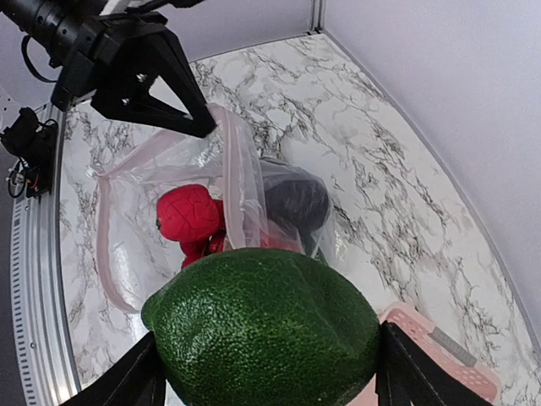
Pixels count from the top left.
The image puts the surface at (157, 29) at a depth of 0.166 m.
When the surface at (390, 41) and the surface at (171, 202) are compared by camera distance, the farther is the surface at (390, 41).
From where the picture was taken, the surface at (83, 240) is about 0.429 m away.
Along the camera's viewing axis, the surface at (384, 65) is 0.561 m out.
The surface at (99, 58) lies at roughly 0.137 m from the camera.
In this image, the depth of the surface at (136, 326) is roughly 0.365 m.
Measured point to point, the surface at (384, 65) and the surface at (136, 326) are 0.686 m apart.
